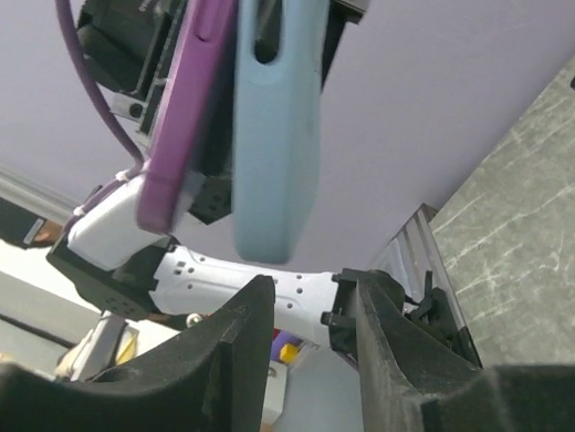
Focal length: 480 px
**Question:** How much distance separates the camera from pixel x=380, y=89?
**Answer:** Approx. 0.668 meters.

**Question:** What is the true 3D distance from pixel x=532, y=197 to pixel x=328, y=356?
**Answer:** Approx. 0.427 meters.

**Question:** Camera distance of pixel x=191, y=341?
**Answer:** Approx. 0.093 meters.

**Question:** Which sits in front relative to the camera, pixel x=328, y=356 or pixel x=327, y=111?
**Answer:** Pixel x=327, y=111.

